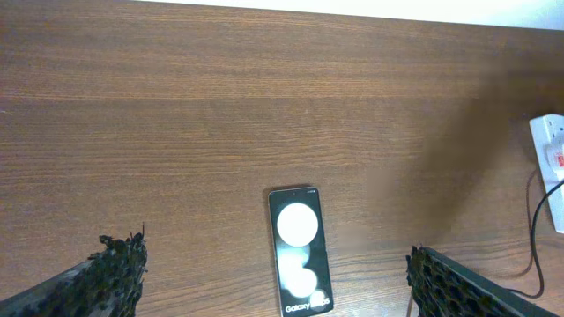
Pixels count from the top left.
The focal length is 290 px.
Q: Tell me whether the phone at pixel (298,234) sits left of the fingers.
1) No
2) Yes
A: 1) No
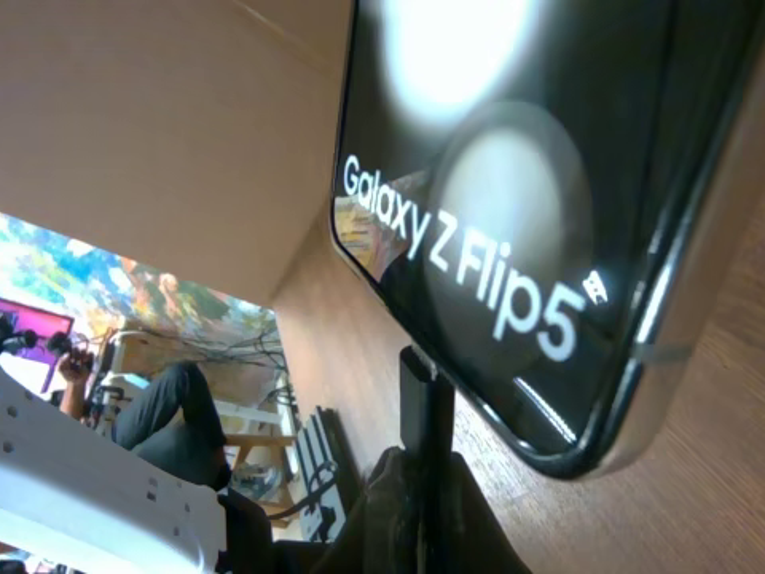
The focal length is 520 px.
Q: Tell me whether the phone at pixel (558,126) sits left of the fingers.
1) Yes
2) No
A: 2) No
